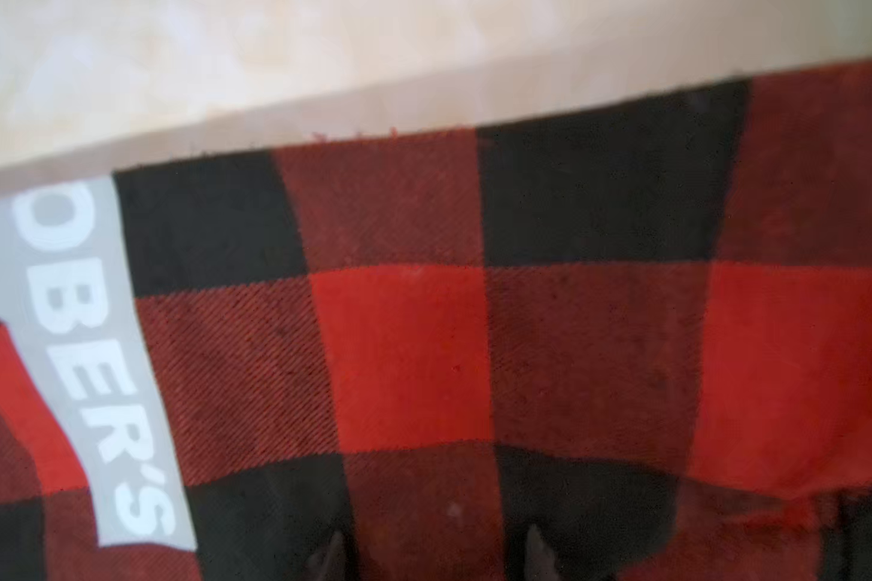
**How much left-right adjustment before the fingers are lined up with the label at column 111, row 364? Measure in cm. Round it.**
7 cm to the left

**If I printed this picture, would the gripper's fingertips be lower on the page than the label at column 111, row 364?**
yes

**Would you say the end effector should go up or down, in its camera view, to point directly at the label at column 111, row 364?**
up

